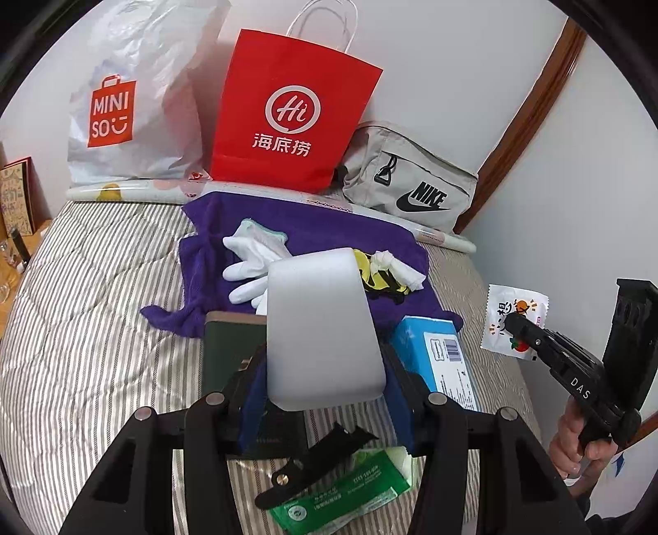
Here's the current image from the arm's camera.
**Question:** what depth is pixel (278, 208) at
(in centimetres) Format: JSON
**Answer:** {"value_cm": 35.9}

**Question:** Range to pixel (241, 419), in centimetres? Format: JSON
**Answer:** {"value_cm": 6.7}

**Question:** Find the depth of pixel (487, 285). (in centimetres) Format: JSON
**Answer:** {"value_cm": 65.3}

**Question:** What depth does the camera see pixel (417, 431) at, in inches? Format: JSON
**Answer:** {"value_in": 2.5}

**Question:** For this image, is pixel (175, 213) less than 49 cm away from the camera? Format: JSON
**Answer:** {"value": true}

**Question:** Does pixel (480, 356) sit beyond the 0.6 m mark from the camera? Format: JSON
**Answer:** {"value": false}

